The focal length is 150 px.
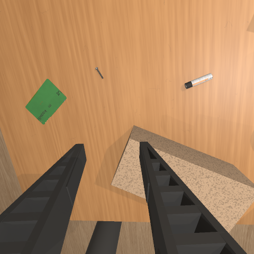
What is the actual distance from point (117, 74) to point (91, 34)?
0.08m

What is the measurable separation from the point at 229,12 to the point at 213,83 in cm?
10.6

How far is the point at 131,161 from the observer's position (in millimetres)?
236

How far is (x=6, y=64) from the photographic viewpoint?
11.94 inches

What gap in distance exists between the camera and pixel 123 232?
1285mm

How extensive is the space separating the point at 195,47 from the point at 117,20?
142mm

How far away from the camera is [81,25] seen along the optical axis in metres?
0.27

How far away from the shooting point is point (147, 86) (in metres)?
0.28

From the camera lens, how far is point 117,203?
14.15 inches

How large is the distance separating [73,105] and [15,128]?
0.16 m

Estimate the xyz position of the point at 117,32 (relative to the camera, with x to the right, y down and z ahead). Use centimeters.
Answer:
(-1.7, -16.4, 26.1)

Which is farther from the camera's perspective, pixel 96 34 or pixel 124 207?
pixel 124 207

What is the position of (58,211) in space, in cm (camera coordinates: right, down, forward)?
(-3.1, 3.8, 6.7)

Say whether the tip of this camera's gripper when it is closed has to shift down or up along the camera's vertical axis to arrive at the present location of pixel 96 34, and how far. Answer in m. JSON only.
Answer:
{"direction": "up", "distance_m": 0.184}

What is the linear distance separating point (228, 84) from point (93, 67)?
9.59 inches

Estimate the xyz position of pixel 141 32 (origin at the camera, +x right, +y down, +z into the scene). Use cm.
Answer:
(2.4, -16.1, 25.6)

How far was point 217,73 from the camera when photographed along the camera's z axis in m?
0.26

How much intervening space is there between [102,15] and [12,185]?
1587mm

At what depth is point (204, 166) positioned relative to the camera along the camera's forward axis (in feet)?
0.75

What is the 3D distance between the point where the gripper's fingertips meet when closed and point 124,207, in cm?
30.4

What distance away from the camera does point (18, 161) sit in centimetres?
36.5
